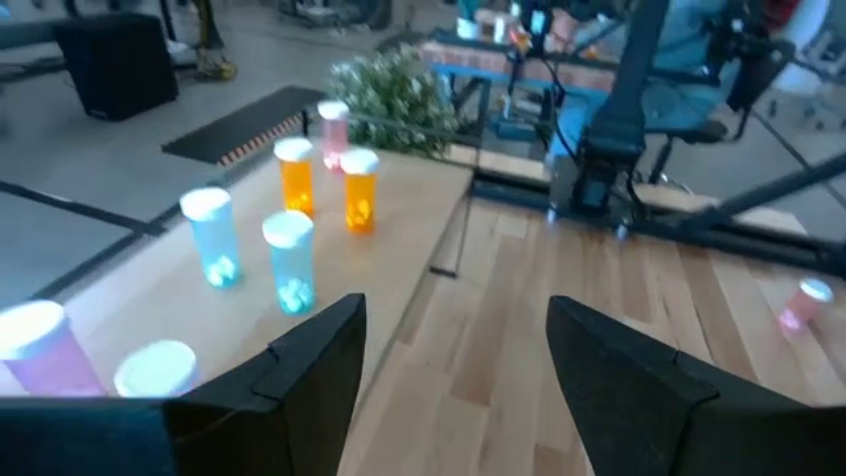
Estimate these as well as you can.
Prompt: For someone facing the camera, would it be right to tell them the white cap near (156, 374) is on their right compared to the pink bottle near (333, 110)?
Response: yes

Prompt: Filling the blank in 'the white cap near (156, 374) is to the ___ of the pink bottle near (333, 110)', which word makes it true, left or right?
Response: left

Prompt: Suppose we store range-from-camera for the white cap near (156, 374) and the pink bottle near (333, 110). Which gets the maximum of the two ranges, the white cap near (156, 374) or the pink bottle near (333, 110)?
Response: the pink bottle

